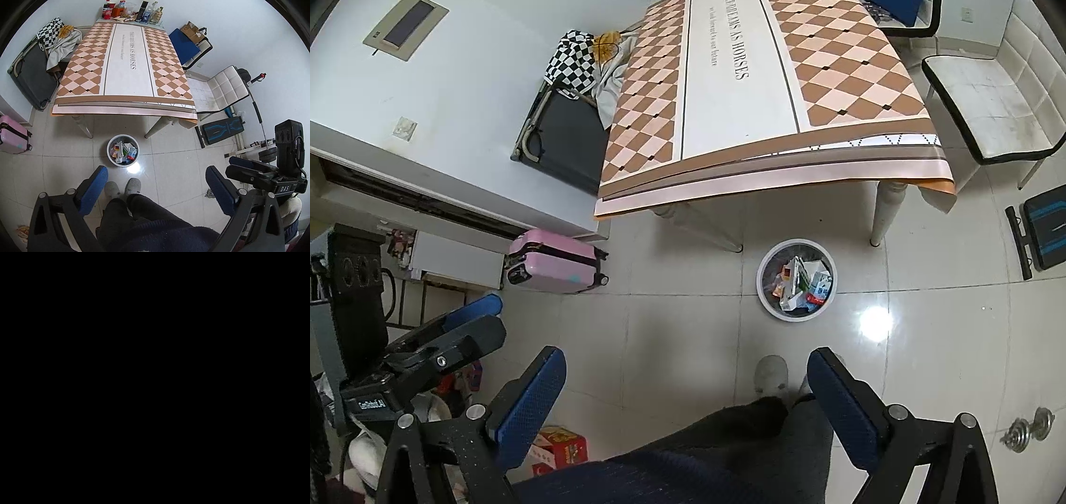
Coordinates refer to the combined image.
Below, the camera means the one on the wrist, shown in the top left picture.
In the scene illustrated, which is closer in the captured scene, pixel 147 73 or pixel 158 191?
pixel 147 73

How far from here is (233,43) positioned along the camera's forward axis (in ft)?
3.536

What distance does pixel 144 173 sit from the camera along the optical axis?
3.629 ft

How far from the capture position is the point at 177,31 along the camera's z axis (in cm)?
100.6

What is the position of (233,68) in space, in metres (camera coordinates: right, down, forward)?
(0.773, -0.637, 0.923)

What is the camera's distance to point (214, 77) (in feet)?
3.718

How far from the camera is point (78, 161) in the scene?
2.969ft

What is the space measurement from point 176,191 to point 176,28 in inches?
72.46

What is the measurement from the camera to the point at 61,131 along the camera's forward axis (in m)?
0.907

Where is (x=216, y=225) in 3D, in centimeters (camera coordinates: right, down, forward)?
(86.6, 138.7, 116.9)

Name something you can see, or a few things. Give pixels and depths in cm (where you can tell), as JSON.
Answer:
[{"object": "weight bench", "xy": [221, 131], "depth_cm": 144.4}, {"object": "diamond-patterned cloth", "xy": [125, 63], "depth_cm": 55.8}, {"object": "pink suitcase", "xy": [11, 136]}, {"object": "dark suitcase", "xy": [31, 73]}, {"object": "round white trash bin", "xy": [110, 157], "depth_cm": 85.4}]

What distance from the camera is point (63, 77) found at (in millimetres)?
407

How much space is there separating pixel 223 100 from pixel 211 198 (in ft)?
4.031

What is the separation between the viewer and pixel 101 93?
45.7 centimetres

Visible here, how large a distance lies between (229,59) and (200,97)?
1.072 meters

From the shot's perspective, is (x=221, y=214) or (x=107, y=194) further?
(x=221, y=214)

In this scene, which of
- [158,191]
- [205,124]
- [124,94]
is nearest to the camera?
[124,94]

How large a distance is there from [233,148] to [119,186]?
71.46 inches
